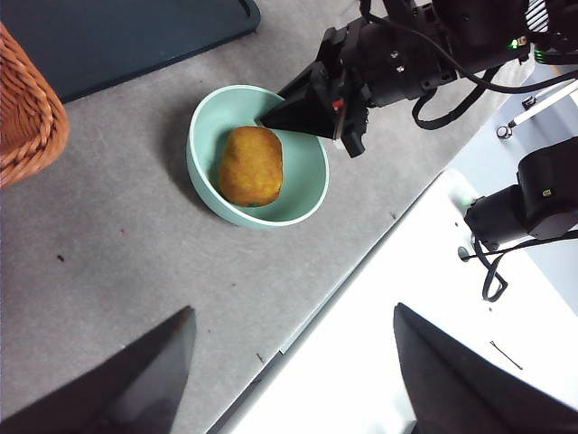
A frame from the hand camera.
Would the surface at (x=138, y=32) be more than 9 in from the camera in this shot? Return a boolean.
True
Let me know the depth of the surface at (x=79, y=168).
11.7 in.
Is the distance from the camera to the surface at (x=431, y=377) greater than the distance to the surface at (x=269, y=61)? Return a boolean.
False
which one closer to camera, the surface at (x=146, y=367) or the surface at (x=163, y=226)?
The surface at (x=146, y=367).
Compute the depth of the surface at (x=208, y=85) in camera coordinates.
15.1 in.
